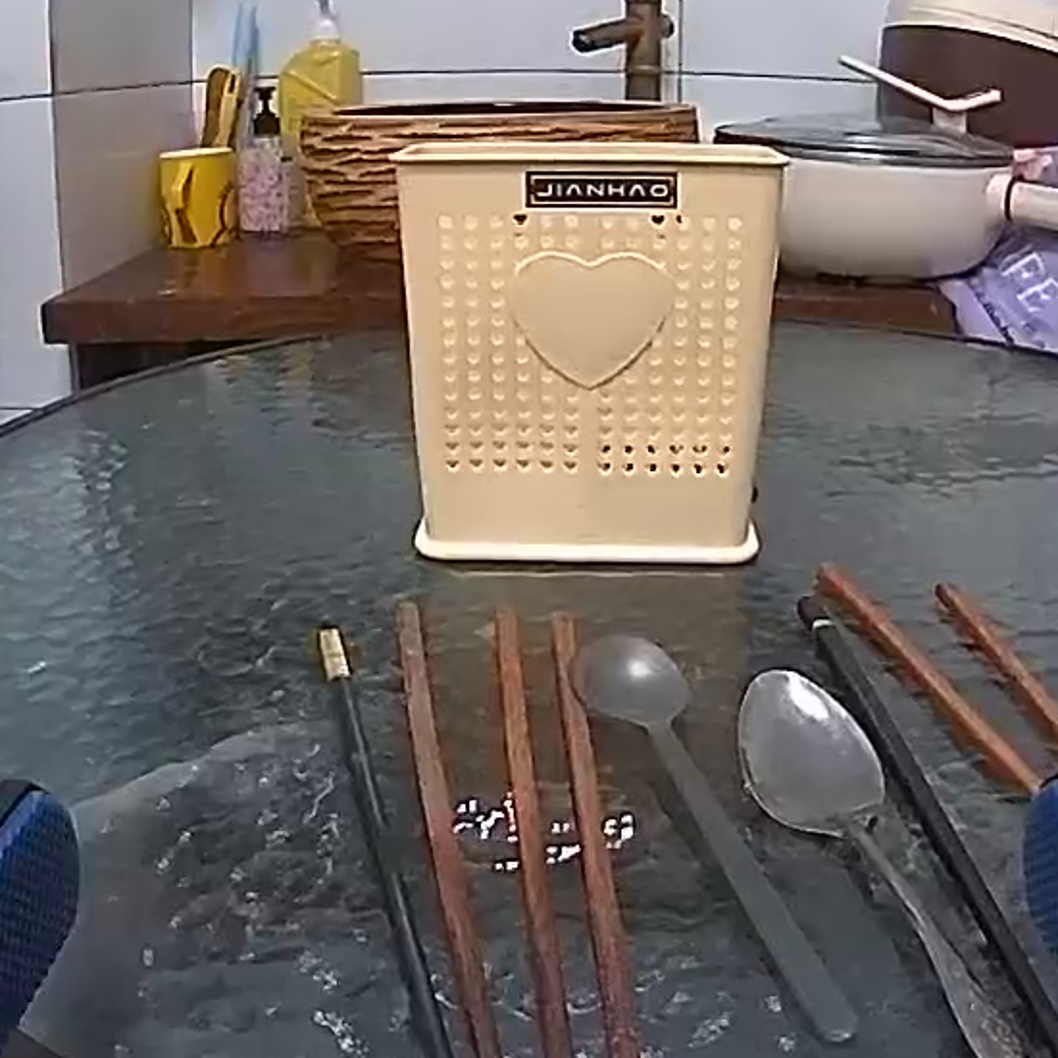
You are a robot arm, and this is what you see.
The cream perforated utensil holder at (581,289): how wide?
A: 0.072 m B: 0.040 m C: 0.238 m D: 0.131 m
D: 0.131 m
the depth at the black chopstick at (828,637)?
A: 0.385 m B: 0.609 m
A: 0.385 m
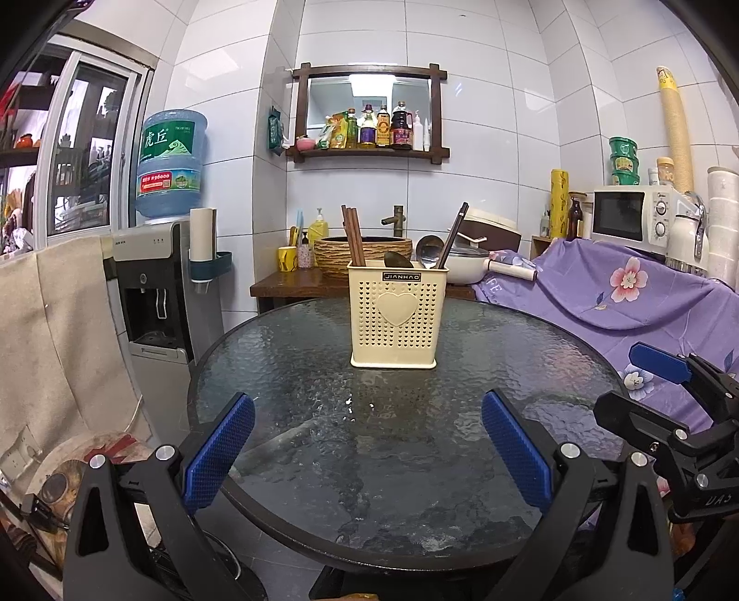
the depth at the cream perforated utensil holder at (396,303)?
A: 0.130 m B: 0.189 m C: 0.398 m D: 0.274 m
C: 0.398 m
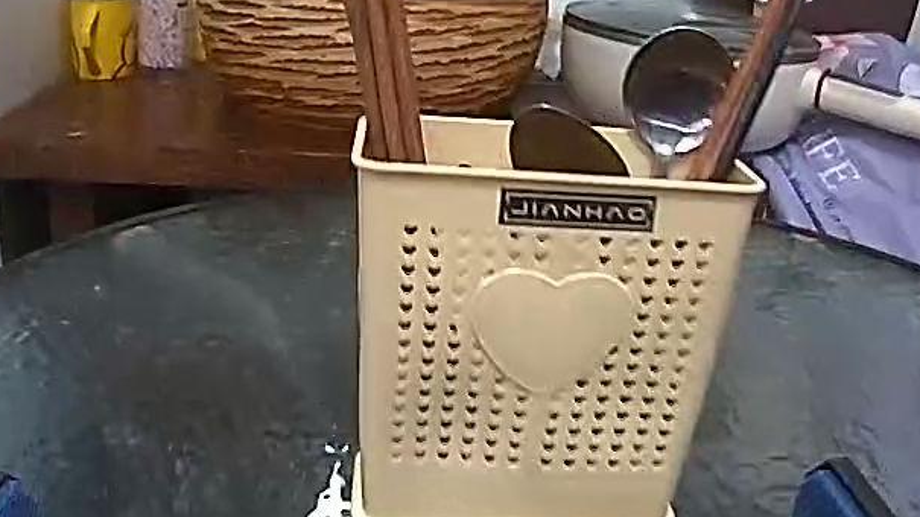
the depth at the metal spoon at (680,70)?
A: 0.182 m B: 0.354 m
B: 0.354 m
